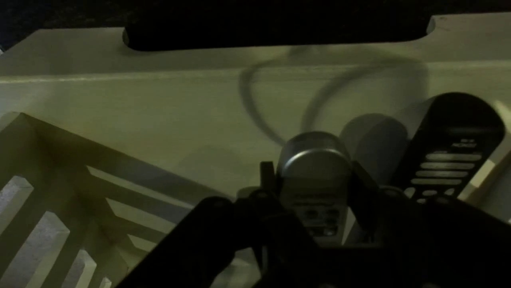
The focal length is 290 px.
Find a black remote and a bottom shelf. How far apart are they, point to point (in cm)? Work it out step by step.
Black remote: at (451, 148), depth ≈ 19.2 cm
Bottom shelf: at (159, 104), depth ≈ 20.3 cm
Gap across the image ≈ 19.7 cm
Depth gap = 20.3 - 19.2 = 1.1 cm
Straight-line distance = sqrt(gap across the image^2 + depth gap^2) = sqrt(19.7^2 + 1.1^2) = 19.7 cm
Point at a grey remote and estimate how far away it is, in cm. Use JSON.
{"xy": [315, 159], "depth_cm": 15.4}
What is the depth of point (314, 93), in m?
0.196
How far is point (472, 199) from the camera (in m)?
0.251
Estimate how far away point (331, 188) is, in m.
0.160
